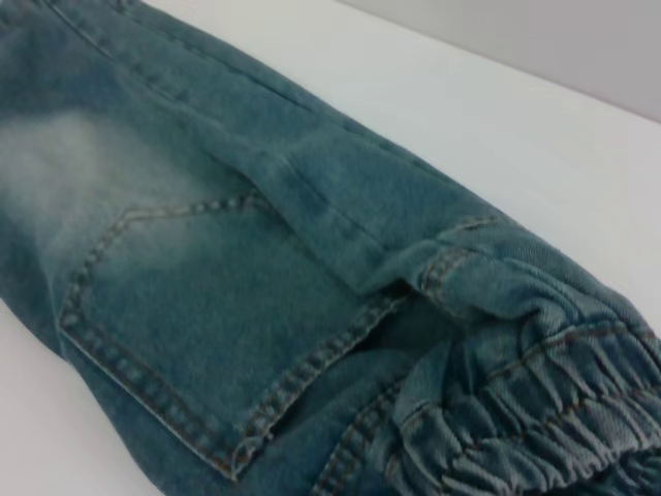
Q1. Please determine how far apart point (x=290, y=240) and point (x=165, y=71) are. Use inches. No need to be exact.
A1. roughly 6 in

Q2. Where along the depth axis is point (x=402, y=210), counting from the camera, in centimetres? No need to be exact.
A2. It's 29 cm away.

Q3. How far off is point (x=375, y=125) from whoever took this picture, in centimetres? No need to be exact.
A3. That's 35 cm.

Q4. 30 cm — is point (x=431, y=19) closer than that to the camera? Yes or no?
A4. no

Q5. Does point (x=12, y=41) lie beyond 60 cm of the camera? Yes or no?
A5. no

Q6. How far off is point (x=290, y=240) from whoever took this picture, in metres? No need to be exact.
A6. That's 0.30 m.

